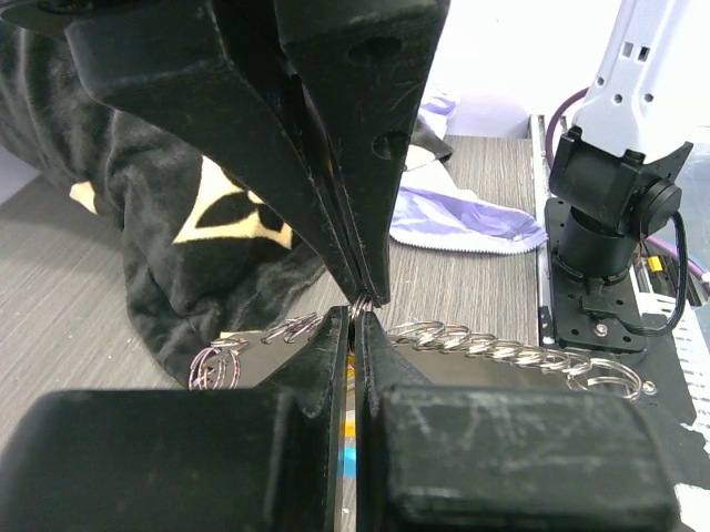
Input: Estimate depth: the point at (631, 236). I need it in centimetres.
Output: Roughly 34.5 centimetres
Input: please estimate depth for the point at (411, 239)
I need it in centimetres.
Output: Roughly 46.8 centimetres
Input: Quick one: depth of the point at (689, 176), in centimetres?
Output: Roughly 51.6 centimetres
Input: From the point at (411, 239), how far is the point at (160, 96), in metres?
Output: Roughly 0.413 metres
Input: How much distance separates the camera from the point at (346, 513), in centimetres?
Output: Roughly 29.3 centimetres
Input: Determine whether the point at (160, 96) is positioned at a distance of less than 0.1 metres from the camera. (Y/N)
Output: Y
